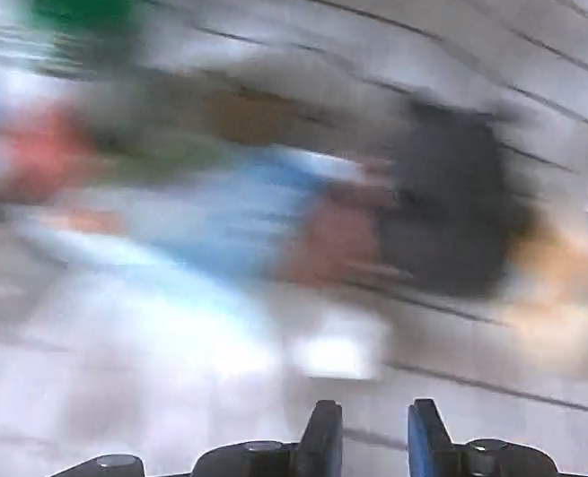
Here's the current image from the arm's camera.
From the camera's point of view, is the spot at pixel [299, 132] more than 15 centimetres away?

yes

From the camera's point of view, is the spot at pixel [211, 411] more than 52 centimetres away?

no

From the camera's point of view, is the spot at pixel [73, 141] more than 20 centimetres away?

yes

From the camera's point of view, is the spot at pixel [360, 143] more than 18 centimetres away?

yes

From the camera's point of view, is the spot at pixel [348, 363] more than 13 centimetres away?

yes

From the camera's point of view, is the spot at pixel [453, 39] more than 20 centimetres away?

yes

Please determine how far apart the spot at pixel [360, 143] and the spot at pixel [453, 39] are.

8.4 centimetres

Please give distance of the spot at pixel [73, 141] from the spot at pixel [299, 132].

14.0 centimetres

